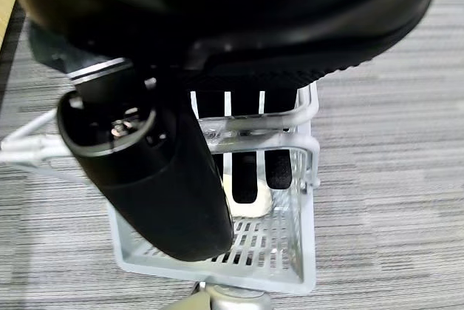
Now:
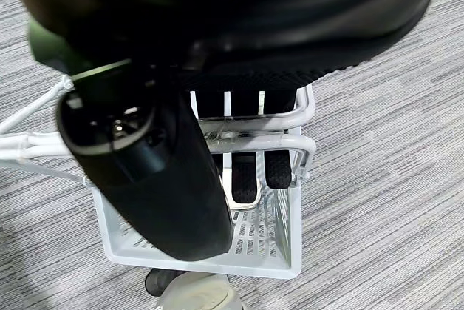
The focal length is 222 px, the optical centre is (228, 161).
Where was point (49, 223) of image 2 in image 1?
[59, 187]
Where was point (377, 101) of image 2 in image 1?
[389, 186]
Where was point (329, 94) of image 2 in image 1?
[338, 162]
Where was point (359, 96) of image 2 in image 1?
[370, 174]
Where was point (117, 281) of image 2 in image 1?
[84, 254]
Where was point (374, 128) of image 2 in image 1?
[374, 212]
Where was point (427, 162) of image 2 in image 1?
[421, 271]
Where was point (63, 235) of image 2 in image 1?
[64, 200]
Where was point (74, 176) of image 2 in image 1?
hidden
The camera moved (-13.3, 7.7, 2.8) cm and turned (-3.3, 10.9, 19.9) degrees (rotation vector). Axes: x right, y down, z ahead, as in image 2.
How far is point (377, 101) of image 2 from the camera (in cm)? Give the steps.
In image 1: (389, 186)
Lens distortion: small
Corrected for the turn = (389, 186) rotated by (3.3, -10.9, -19.9) degrees = (330, 128)
Shift in x = 330 − 377 = -47 px
Pixels from centre = 330 − 228 = 102 px
Depth = (focal length × move right − pixels from centre × move ahead) / shift = (222 × (-13.3) − 102 × 2.8) / (-47) = (-2952.6 − 285.6) / (-47) = -3238.2 / (-47) = 68.9 cm
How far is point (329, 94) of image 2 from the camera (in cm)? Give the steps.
In image 1: (338, 162)
Lens distortion: small
Corrected for the turn = (338, 162) rotated by (3.3, -10.9, -19.9) degrees = (283, 122)
Shift in x = 283 − 329 = -46 px
Pixels from centre = 283 − 228 = 55 px
Depth = (focal length × move right − pixels from centre × move ahead) / shift = (222 × (-13.3) − 55 × 2.8) / (-46) = (-2952.6 − 154) / (-46) = -3106.6 / (-46) = 67.5 cm
